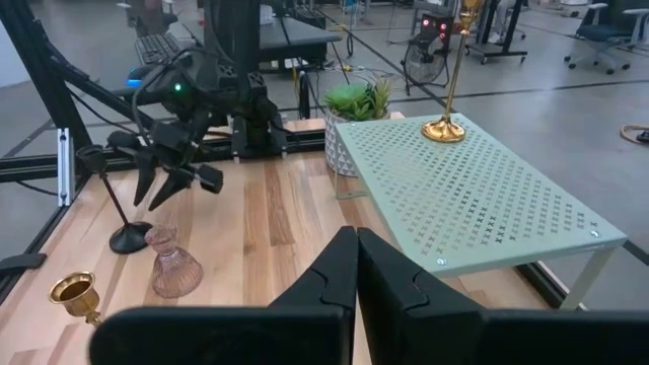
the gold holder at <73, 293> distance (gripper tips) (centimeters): 29.4
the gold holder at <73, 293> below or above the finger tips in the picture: below
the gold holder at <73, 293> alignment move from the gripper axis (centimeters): left: 22.7; down: 13.1
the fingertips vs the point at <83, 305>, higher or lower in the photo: higher
